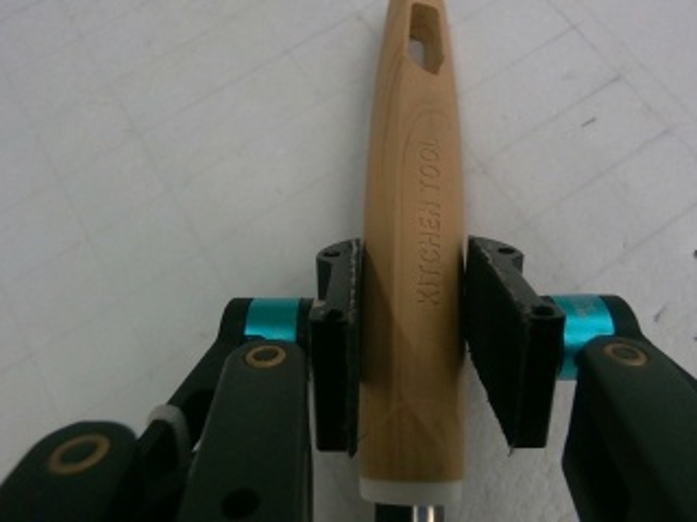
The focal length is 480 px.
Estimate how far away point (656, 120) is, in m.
0.124
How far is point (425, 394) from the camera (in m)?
0.082
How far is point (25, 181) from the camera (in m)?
0.125
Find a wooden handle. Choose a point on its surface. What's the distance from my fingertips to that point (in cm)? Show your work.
Where the fingertips would meet: pixel (402, 288), depth ≈ 11.2 cm
Wooden handle: pixel (412, 386), depth ≈ 8.2 cm
Ahead = object depth − fingertip depth = 8.2 − 11.2 = -3.0 cm
Right of the fingertips ≈ -0.1 cm
Down from the fingertips ≈ 1.5 cm
Total distance = √(ahead² + right² + down²) = √((-3.0)² + (-0.1)² + 1.5²) = 3.4 cm
